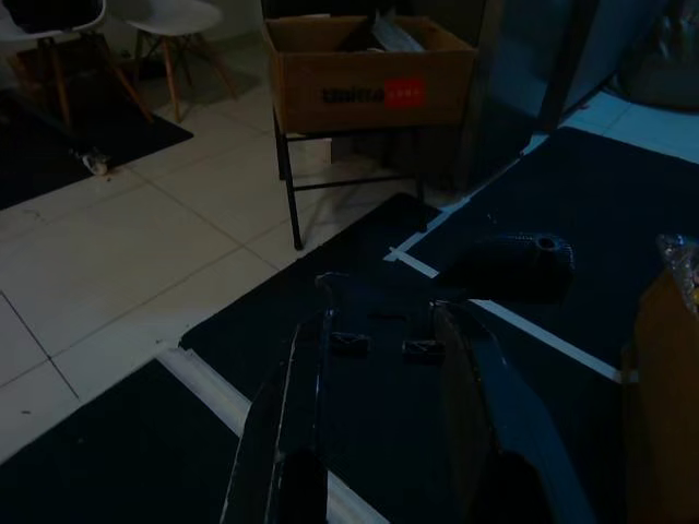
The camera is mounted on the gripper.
In this image, the depth of pixel (676, 255) is roughly 764 mm.
A straight line from pixel (676, 255) to pixel (352, 497) would be 701 mm long.
The 3D distance between pixel (494, 55) and pixel (407, 266) comes to 615 mm.
Pixel (317, 49) appears at a camera distance of 1184 mm.
Of pixel (352, 497) and pixel (368, 102), the one sitting further away is pixel (368, 102).
The estimated depth of pixel (494, 55) from the camera is 1197 mm.
Checking pixel (91, 177) against pixel (407, 266), the one with less depth is pixel (407, 266).
